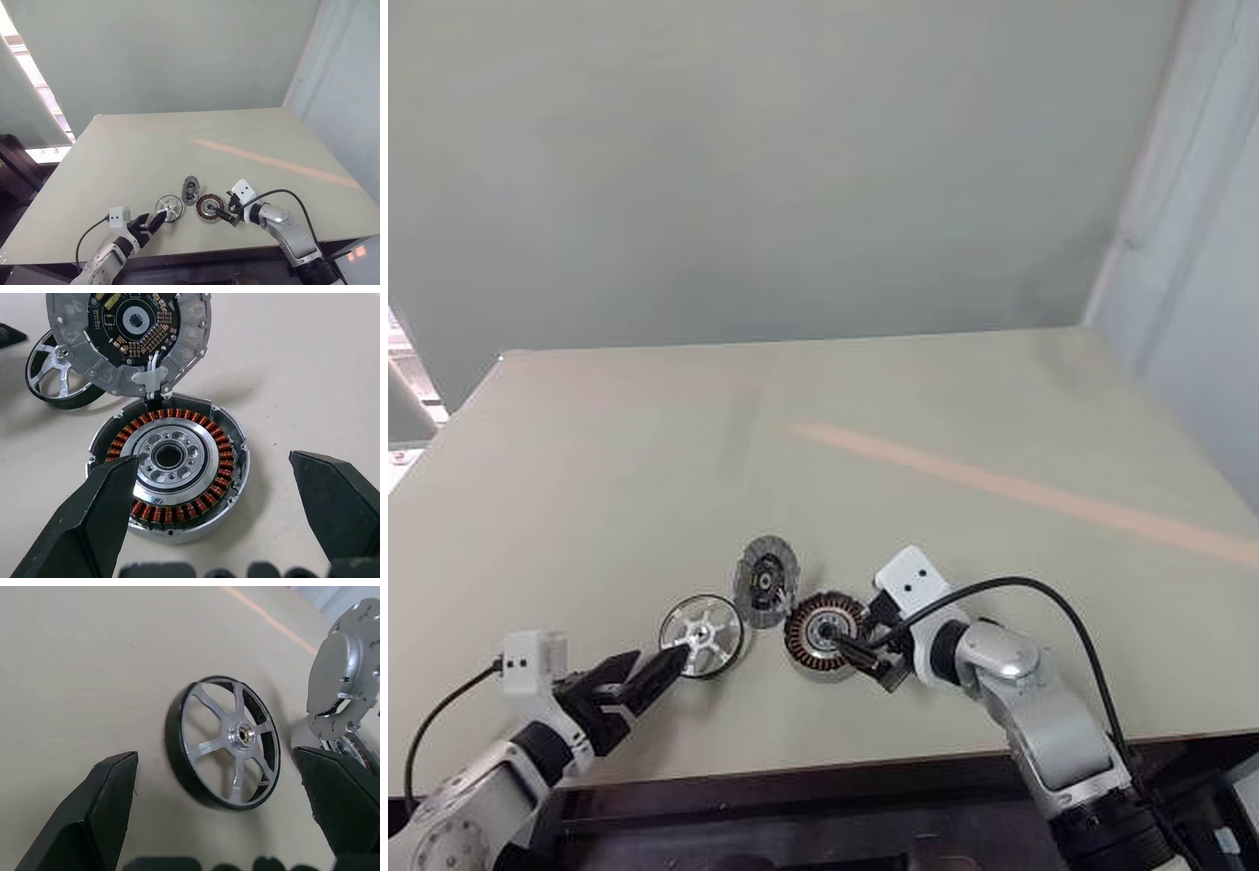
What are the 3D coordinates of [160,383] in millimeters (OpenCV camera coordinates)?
(-18, -36, 160)

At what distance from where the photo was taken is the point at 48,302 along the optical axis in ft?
0.39

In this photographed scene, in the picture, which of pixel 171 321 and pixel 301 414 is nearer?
pixel 171 321

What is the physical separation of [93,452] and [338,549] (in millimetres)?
127

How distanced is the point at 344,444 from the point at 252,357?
12.0 cm

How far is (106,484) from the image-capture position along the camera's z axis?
0.236 ft

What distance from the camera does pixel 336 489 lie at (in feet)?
0.24

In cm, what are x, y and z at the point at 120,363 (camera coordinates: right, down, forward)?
(-4.3, -4.6, 14.9)

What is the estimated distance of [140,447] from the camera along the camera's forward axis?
0.15 metres

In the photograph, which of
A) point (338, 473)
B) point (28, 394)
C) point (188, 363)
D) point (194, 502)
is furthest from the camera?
point (28, 394)

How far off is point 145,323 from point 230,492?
4.47 inches

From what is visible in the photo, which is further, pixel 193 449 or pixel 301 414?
pixel 301 414

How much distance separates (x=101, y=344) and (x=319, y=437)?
16.4cm

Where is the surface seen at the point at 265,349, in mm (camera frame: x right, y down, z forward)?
(81, -90, 245)

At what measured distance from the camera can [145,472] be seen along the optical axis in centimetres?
13.7

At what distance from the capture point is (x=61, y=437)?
0.19 metres

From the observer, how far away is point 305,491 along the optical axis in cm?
9.0

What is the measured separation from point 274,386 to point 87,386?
0.16 m

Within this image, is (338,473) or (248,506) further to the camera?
(248,506)

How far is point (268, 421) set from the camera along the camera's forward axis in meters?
0.19

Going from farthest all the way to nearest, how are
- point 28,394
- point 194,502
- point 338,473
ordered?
point 28,394, point 194,502, point 338,473

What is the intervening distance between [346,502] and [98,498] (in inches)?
2.84

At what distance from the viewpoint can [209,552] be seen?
13.4 cm
